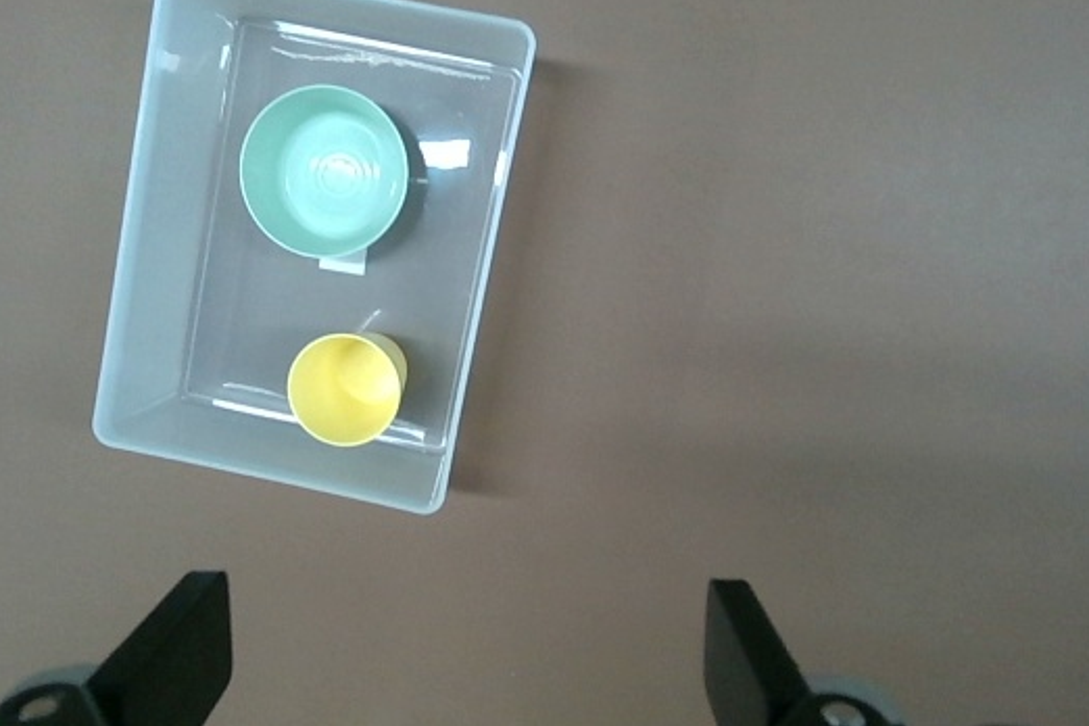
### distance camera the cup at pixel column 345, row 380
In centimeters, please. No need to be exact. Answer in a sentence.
The cup at pixel column 345, row 380 sits 57 cm from the camera.

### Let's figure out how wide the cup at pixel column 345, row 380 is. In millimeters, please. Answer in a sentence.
The estimated width of the cup at pixel column 345, row 380 is 79 mm.

